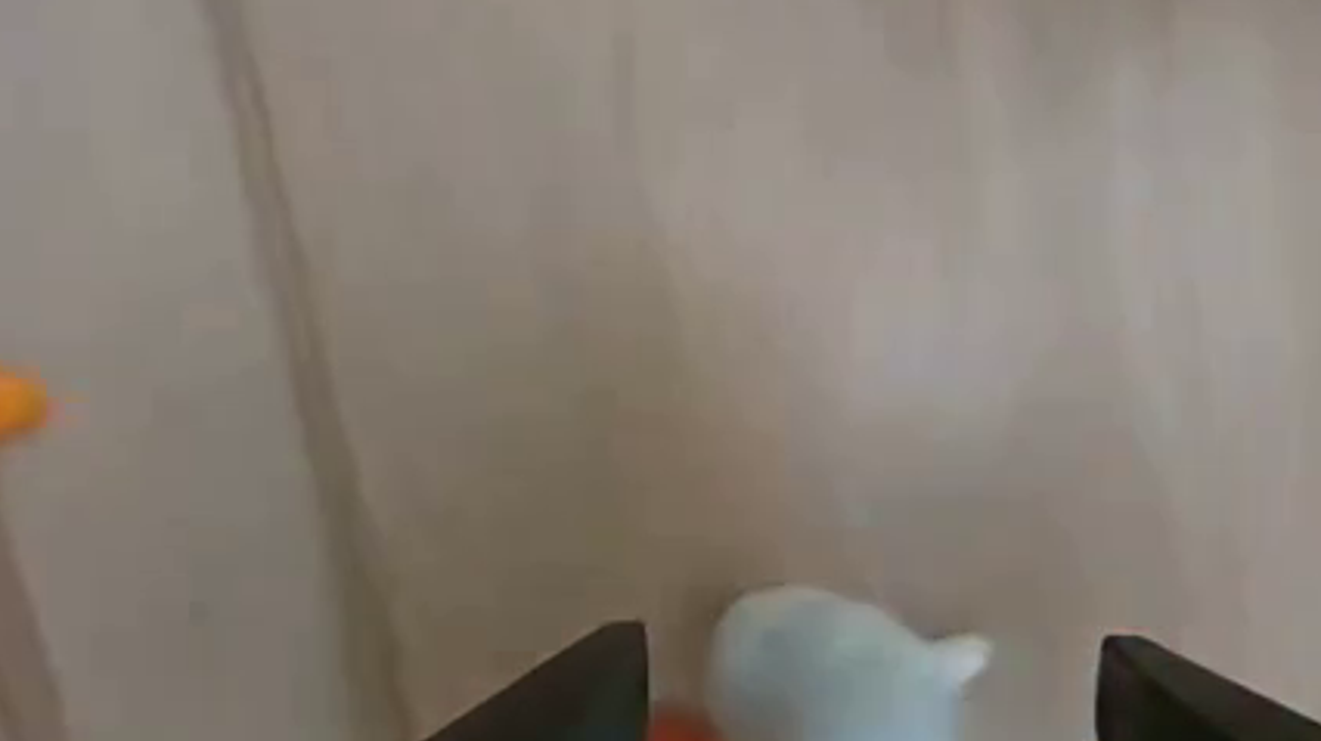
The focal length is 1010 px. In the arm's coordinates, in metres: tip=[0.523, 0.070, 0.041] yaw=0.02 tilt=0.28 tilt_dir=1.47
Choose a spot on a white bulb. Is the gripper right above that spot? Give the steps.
White bulb: at (848, 727)
Where the gripper would land: (867, 623)
Gap right in the picture ≈ -0.002 m
Gap up in the picture ≈ -0.012 m
Picture right, in the arm's axes = (cos(yaw), sin(yaw)) = (cos(0.02), sin(0.02)) = (1.000, 0.020)
Picture up, in the arm's axes = (-sin(yaw), cos(yaw)) = (-0.020, 1.000)
Move = gap right × picture right + gap up × picture up = -0.002 × (1.000, 0.020) + (-0.012) × (-0.020, 1.000) = (-0.002, -0.012) m
Target = tip + move = (0.523, 0.070) + (-0.002, -0.012) = (0.521, 0.058) m
Distance to move = √((-0.002)² + (-0.012)²) = 0.012 m
Lined up (within 0.02 m)? 0.012 < 0.02, so yes
